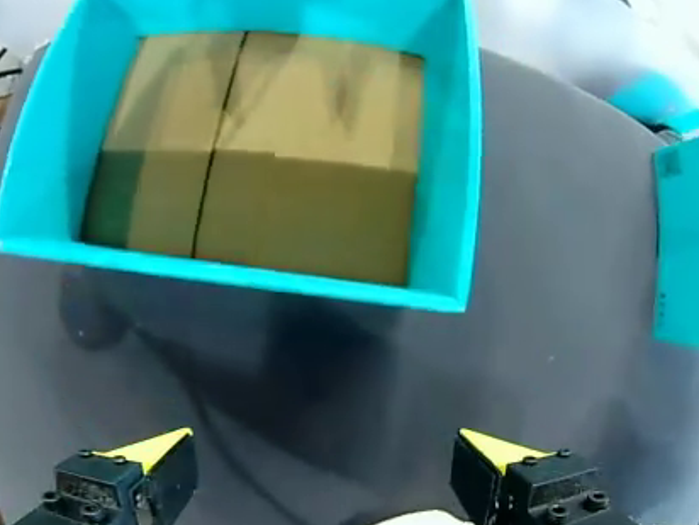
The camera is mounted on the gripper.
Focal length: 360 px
The camera's distance to point (514, 294) comes out to thirty-seven centimetres.
Looking through the camera, point (508, 260) is about thirty-seven centimetres away.
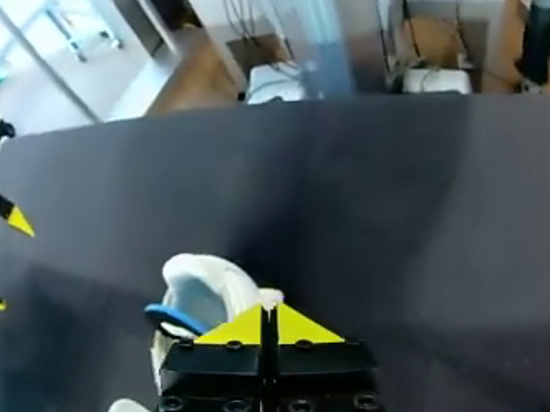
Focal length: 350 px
The camera's distance to point (279, 267) comes out to thirty-eight centimetres.
Looking through the camera, the white shoe at (207, 283) is about twenty-seven centimetres away.
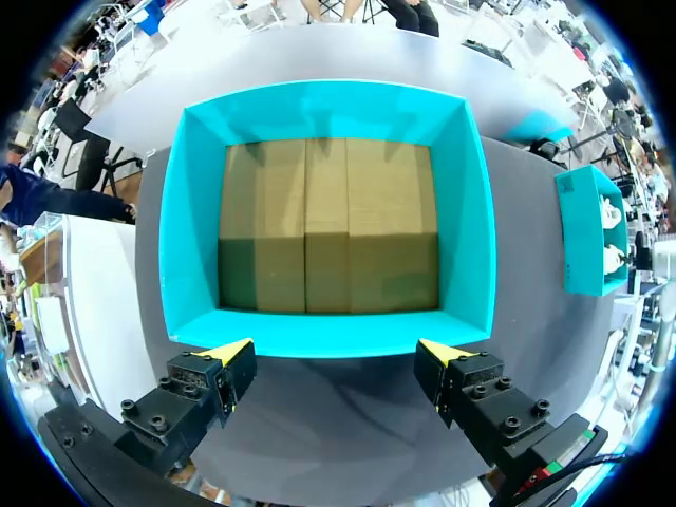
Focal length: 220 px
The camera's distance to point (174, 300) comes out to twenty-one centimetres.
Looking through the camera, point (465, 316) is about twenty-five centimetres away.
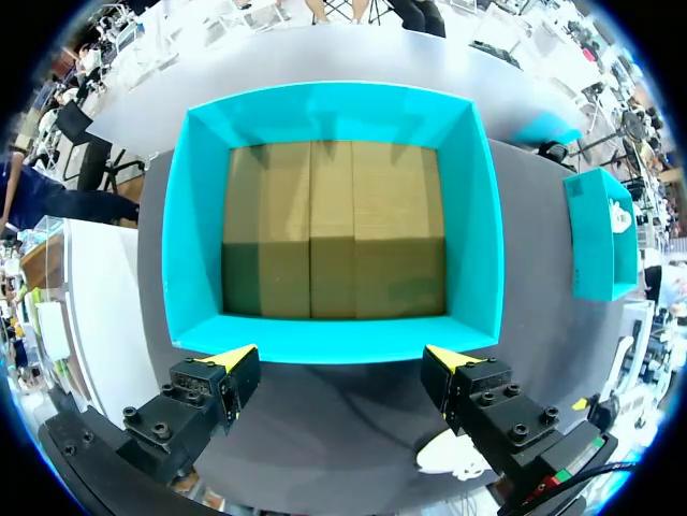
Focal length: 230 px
The camera's distance to the box at (194, 247) comes out to twenty-six centimetres.
Looking through the camera, point (446, 405) is about seven centimetres away.
